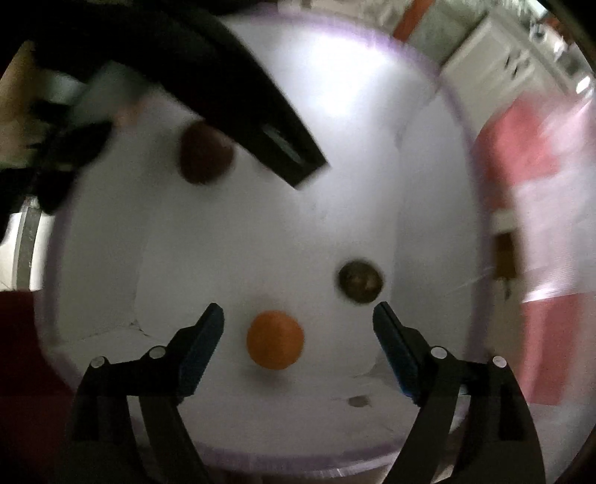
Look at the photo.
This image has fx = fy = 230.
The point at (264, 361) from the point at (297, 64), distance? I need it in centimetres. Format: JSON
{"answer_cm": 30.5}
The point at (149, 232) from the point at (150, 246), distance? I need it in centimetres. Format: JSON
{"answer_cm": 1.4}
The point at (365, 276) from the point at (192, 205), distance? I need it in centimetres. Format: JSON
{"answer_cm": 18.8}
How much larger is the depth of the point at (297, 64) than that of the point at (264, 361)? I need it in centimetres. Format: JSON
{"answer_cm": 2.6}
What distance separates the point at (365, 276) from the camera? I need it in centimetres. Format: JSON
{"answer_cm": 21.5}
